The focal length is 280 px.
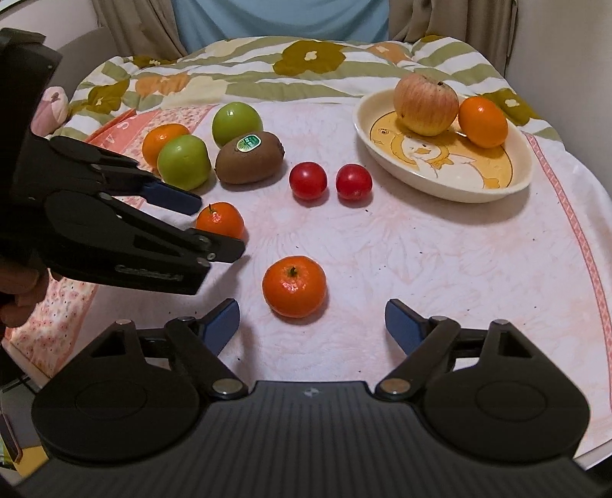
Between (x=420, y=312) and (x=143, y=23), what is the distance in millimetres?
1733

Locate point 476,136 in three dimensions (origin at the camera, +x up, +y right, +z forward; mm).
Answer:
(106, 174, 248)

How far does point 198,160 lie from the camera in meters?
0.235

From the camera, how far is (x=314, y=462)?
3.7cm

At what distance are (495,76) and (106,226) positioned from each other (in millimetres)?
1146

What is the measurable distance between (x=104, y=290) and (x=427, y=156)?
32.5cm

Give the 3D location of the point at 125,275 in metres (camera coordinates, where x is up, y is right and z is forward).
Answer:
(-0.016, -0.079, 0.104)

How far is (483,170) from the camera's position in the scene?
24.3 cm

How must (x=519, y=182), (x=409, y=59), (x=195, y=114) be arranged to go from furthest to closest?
(x=409, y=59) > (x=195, y=114) > (x=519, y=182)

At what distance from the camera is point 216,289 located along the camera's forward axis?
19.3 cm

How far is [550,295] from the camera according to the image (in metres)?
0.164

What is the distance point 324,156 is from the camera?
0.275 m

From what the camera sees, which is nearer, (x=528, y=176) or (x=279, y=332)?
(x=279, y=332)

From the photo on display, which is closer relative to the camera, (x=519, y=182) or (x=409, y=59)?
(x=519, y=182)

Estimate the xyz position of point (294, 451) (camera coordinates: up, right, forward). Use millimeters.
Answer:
(-37, -3, 40)

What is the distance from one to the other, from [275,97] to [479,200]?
0.685 m

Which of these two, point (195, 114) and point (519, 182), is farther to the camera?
point (195, 114)

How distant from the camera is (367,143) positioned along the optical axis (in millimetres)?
227

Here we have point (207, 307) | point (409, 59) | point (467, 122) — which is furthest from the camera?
point (409, 59)

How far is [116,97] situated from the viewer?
792mm

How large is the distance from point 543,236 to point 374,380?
203mm

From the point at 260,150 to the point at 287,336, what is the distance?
0.153 metres

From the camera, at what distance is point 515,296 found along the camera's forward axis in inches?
6.68
